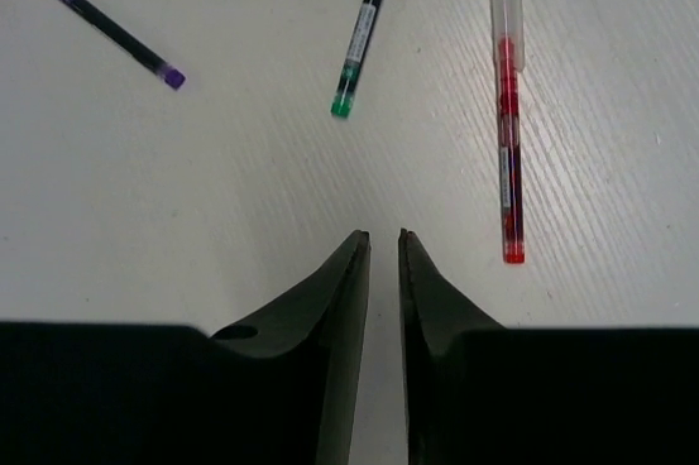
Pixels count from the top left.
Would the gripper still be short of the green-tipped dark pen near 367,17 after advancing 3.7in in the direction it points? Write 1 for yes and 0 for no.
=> 1
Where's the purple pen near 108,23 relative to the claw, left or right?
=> Confirmed: left.
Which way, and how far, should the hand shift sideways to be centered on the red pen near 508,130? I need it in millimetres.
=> Approximately 57mm to the right.
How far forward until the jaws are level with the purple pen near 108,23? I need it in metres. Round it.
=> About 0.16m along the axis.
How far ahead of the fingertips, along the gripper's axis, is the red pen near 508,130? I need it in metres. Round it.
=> Looks like 0.10m.
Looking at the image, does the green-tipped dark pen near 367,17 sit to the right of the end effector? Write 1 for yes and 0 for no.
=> 0
